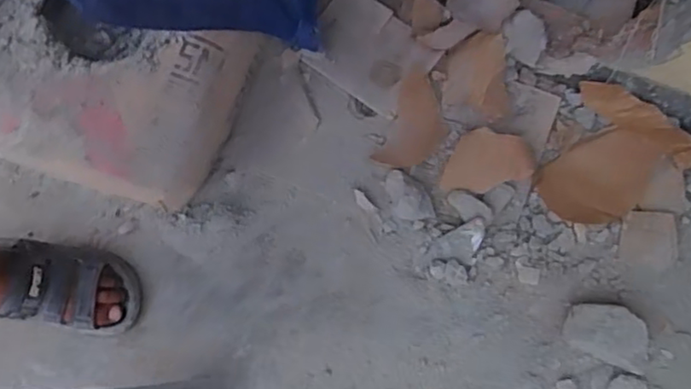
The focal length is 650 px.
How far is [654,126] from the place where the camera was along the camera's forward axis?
0.969 m

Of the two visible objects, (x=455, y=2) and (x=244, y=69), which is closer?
(x=244, y=69)

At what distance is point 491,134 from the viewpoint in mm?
971

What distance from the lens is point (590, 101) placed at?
1.011m

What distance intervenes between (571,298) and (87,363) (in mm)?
703

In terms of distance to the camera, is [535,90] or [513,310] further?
[535,90]

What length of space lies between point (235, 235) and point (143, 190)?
0.151 meters

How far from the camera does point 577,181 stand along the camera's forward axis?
39.03 inches

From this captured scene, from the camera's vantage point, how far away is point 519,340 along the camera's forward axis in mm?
921

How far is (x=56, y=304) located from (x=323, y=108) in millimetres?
484

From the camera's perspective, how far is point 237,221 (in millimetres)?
975

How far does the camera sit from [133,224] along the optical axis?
97.6 cm

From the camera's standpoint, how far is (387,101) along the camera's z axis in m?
1.026

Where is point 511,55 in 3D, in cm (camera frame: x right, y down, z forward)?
(25.9, -21.6, 101.1)

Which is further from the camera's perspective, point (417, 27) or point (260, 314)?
point (417, 27)

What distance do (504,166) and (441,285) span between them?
0.655ft

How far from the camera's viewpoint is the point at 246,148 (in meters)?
1.012

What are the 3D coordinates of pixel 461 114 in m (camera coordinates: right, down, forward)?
(0.185, -0.127, 1.031)

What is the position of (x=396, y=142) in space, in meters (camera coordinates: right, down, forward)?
(0.079, -0.082, 1.010)

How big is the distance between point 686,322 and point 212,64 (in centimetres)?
76.9

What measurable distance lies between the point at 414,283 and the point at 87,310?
1.518ft
